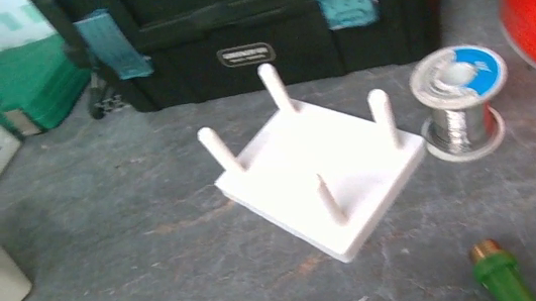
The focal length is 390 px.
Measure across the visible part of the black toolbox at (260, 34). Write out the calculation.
Actual size ≈ 37.4 cm
Opposite edges: (61, 34), (438, 34)
Size in pixels = 438 − 61 = 377 px
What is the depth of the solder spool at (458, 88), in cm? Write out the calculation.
Actual size ≈ 8.6 cm
Opposite edges: (458, 46), (458, 161)
Size in pixels = 161 − 46 = 115 px
Distance = focal length × actual size / size in pixels = 390 × 8.6 / 115 = 29.2 cm
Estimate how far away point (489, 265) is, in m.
0.24
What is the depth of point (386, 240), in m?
0.29
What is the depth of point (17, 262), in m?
0.43
